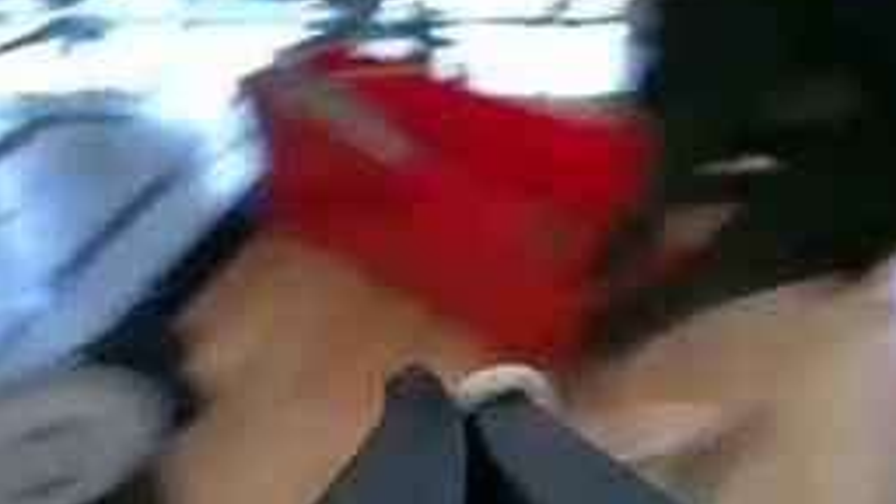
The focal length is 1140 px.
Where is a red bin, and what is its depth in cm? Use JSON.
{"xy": [474, 215], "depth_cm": 56.7}
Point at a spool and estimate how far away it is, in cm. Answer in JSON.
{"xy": [36, 491], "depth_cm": 43.8}
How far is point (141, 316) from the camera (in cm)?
64.1
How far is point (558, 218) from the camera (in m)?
0.577
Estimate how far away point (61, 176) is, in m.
3.060
